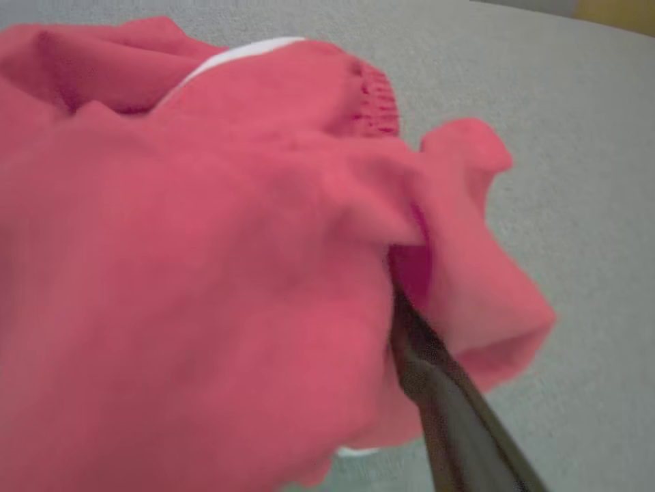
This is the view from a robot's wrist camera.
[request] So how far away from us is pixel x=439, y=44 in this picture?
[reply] Roughly 13.0 inches
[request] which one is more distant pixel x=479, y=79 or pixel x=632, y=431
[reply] Pixel x=479, y=79
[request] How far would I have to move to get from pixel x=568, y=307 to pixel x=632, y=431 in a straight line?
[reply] Roughly 3.8 inches
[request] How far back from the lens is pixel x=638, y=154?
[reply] Roughly 14.5 inches
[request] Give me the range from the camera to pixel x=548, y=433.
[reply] Roughly 8.6 inches
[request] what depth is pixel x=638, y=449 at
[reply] Roughly 9.6 inches
